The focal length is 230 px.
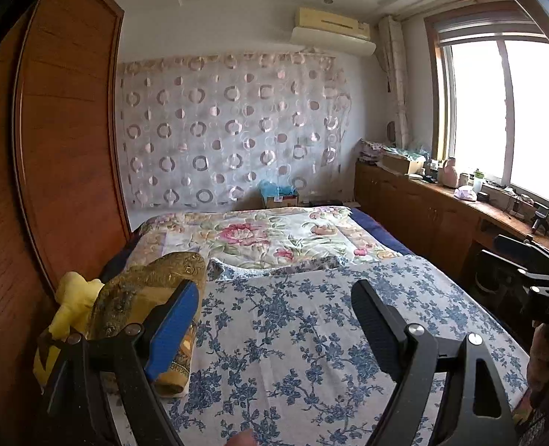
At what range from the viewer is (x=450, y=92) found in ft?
4.271

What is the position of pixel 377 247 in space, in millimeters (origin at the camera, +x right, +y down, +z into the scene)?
(525, 122, 1090)

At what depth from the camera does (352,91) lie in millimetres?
1939

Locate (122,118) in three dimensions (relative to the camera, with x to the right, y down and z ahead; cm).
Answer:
(-136.6, -94.8, 158.3)

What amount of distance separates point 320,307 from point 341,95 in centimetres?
217.2

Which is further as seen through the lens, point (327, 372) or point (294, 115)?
point (294, 115)

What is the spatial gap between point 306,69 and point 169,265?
2094 mm

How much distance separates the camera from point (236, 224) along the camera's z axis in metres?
1.345

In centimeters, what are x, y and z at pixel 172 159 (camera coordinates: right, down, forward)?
(-90.4, -56.2, 184.0)

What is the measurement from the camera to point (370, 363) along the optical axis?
0.825 feet

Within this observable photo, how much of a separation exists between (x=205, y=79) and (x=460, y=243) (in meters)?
2.317

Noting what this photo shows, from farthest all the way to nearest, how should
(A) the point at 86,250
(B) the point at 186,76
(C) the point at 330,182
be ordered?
(C) the point at 330,182 > (B) the point at 186,76 > (A) the point at 86,250

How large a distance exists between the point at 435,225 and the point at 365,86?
156.3 centimetres

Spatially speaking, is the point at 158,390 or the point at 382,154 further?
the point at 382,154

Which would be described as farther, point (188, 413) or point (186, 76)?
point (186, 76)

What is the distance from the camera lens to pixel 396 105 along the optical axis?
1.793 m

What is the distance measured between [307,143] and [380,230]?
1.162m

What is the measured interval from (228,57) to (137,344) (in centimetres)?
217.5

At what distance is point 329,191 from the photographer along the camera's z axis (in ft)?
7.500

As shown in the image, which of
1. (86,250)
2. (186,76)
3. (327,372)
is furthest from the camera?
(186,76)

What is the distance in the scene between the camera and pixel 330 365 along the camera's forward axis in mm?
258

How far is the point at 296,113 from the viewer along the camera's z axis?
6.321 feet

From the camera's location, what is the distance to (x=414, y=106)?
1.698 meters
